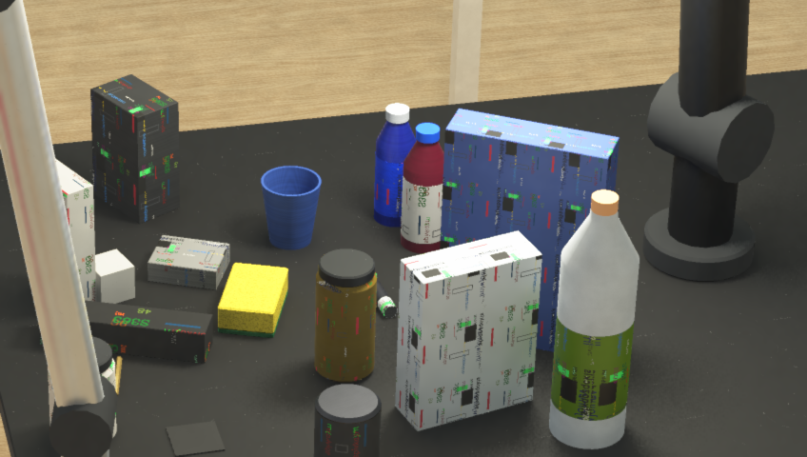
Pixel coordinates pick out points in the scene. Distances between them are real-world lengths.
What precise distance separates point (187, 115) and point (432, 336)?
2148 millimetres

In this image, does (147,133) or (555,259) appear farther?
(147,133)

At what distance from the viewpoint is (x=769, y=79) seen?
3987 mm

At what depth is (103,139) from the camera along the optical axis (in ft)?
11.758

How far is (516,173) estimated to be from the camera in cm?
325.3

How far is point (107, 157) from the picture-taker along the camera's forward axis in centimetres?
359.2

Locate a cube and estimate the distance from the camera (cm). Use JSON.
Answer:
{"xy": [114, 277], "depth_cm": 340.2}

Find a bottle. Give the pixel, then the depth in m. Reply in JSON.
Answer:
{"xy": [594, 329], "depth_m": 3.107}

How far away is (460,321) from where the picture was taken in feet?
10.360

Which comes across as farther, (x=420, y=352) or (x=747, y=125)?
(x=747, y=125)

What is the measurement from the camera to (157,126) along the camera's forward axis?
3.535 meters

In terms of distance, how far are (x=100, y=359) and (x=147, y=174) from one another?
0.496 m

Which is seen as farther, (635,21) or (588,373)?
(635,21)

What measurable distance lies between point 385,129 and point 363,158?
21.1cm

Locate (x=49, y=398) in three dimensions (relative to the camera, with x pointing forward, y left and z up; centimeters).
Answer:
(314.3, 40.1, -19.3)

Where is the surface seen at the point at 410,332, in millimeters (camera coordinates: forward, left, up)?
(3166, -8, -119)

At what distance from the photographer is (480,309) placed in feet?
10.379

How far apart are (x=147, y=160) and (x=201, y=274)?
0.628ft

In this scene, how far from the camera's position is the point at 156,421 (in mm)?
3211
